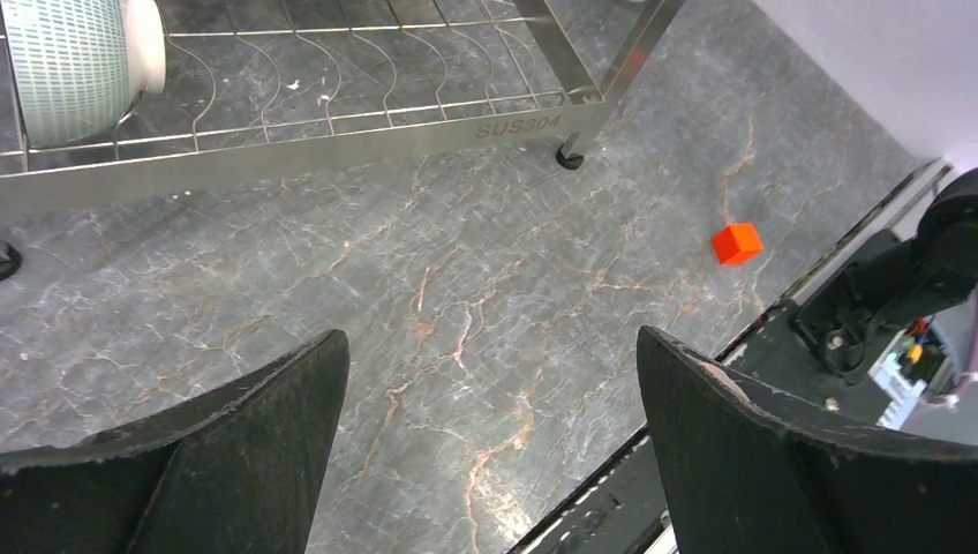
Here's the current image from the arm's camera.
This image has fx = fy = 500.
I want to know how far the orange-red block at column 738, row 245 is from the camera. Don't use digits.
Forty centimetres.
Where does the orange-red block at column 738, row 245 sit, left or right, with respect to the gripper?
Right.
